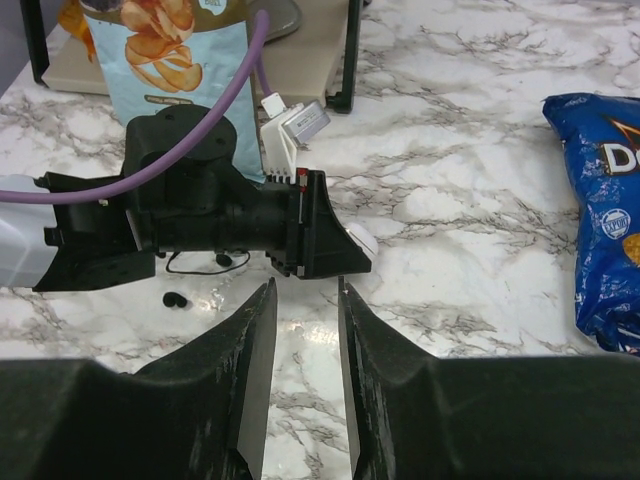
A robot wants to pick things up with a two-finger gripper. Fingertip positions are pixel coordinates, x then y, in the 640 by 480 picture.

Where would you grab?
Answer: [[173, 317], [181, 286]]

